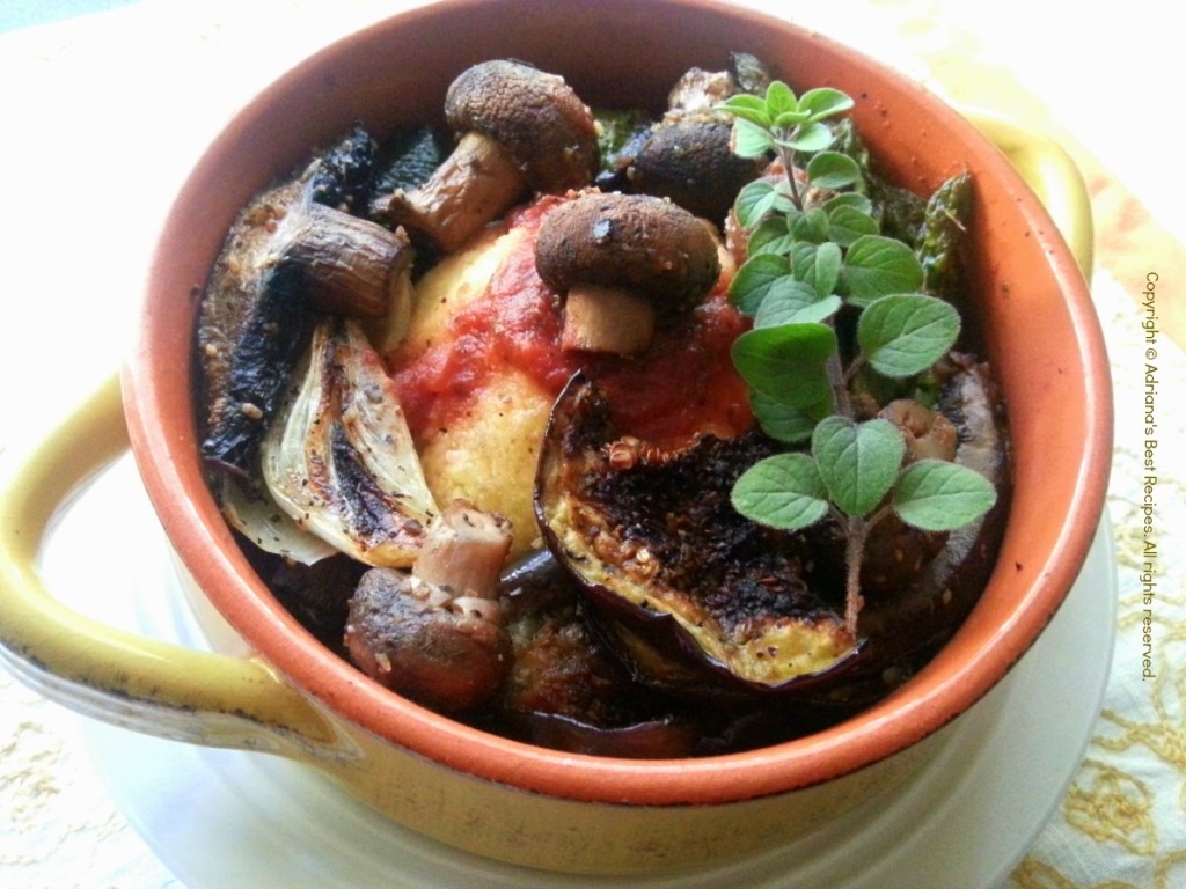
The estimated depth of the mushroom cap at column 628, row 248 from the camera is 25.9 centimetres.
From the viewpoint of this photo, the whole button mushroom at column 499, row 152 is 29.6 centimetres away.
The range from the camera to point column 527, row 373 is 27.6 centimetres.
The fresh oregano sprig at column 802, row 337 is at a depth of 24.8 centimetres.
